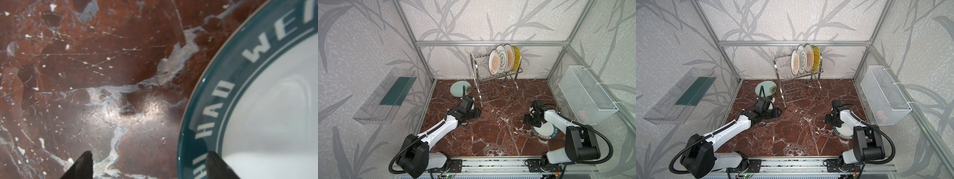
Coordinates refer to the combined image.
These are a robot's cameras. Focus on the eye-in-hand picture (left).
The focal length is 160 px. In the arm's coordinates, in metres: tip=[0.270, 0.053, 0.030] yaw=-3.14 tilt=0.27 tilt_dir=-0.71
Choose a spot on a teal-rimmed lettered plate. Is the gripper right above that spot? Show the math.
Teal-rimmed lettered plate: at (293, 97)
Spot straight below the gripper: (151, 133)
Gap right in the picture: about 0.076 m
Gap up in the picture: about 0.038 m
Picture right, in the arm's axes = (cos(yaw), sin(yaw)) = (cos(-3.14), sin(-3.14)) = (-1.000, -0.002)
Picture up, in the arm's axes = (-sin(yaw), cos(yaw)) = (0.002, -1.000)
Move = gap right * picture right + gap up * picture up = 0.076 * (-1.000, -0.002) + 0.038 * (0.002, -1.000) = (-0.076, -0.038) m
Target = tip + move = (0.270, 0.053) + (-0.076, -0.038) = (0.194, 0.015) m
Length of the move = sqrt((-0.076)^2 + (-0.038)^2) = 0.085 m
Lined up (within 0.02 m)? 0.085 >= 0.02, so no
